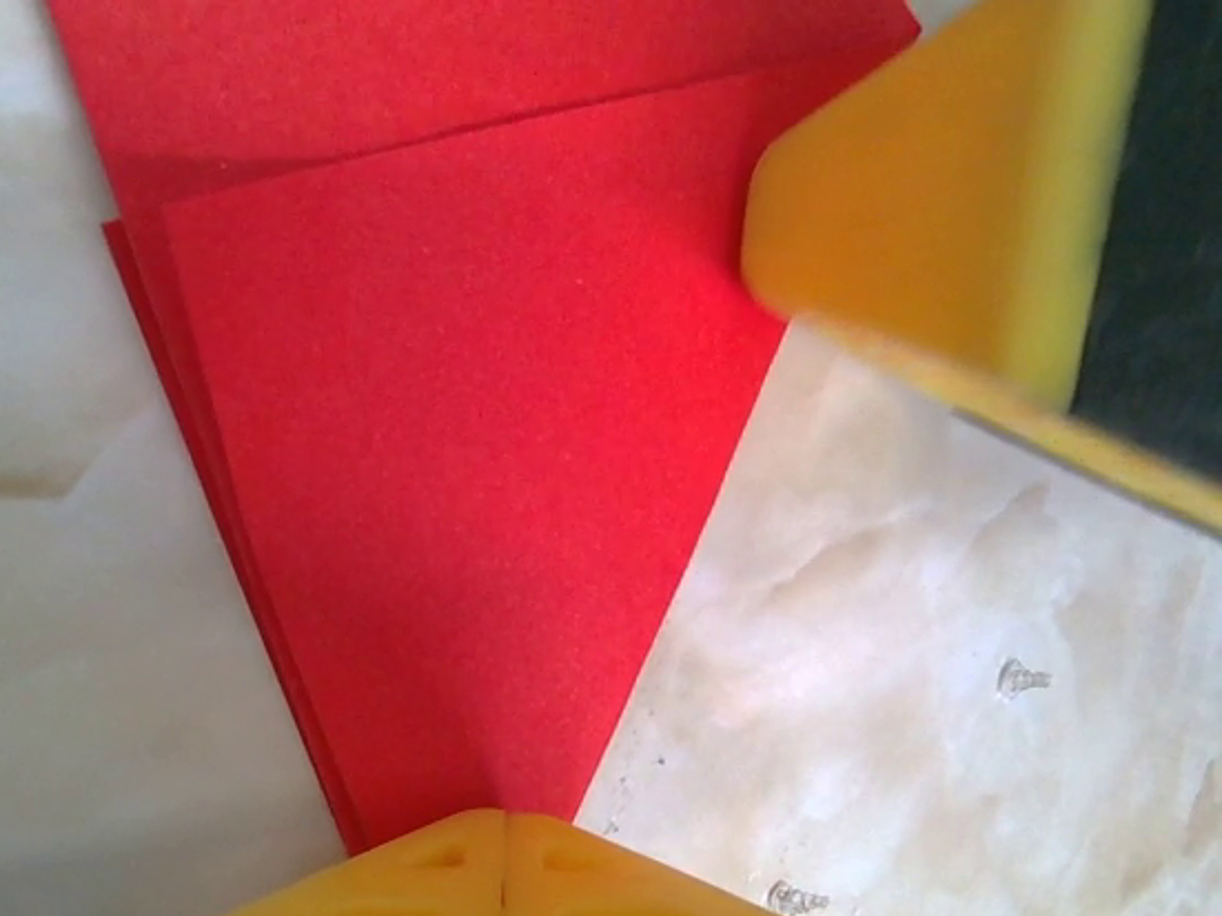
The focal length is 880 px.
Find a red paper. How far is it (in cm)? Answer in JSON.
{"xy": [484, 349], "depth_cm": 8.5}
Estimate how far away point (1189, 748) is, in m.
0.17
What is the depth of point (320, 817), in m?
0.09
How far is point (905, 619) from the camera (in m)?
0.12
